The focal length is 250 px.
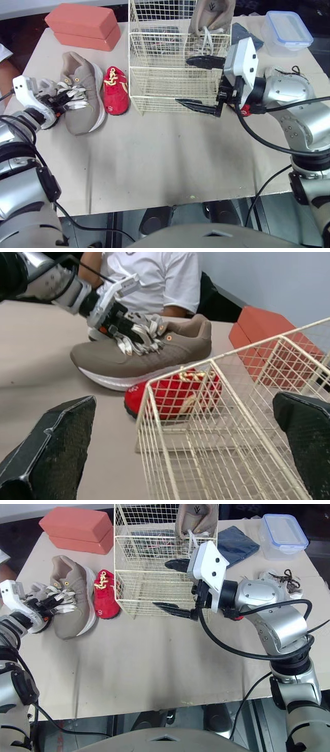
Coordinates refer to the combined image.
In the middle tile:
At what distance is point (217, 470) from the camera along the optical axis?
0.303 m

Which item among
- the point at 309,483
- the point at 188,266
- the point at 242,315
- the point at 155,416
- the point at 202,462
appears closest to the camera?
the point at 309,483

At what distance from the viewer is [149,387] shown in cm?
24.3

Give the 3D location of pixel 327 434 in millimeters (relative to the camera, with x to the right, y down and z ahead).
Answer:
(46, 17, 68)

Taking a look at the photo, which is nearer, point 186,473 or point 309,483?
point 309,483

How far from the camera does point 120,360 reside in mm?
371

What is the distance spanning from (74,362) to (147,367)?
115 mm

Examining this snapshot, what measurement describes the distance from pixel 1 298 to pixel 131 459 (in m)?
0.255

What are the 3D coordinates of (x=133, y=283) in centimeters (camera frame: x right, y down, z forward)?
(-5.1, -15.0, 39.7)

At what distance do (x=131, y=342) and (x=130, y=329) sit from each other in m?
0.020

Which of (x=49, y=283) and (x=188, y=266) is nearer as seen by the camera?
(x=49, y=283)

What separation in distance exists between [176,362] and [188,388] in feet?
0.298

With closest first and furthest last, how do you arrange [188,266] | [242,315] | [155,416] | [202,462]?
[155,416], [202,462], [242,315], [188,266]

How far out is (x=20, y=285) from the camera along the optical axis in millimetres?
298

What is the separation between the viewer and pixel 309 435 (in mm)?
76

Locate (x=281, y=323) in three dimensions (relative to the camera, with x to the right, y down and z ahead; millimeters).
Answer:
(281, -125, 579)

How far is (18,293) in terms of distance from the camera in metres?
0.300

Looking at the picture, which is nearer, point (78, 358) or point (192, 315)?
point (78, 358)

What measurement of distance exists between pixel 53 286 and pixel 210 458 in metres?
0.317

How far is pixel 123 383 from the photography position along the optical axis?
1.233 ft

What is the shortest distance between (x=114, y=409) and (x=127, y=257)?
72.8 cm

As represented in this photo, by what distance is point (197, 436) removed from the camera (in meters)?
0.341

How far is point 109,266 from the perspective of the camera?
3.028 feet
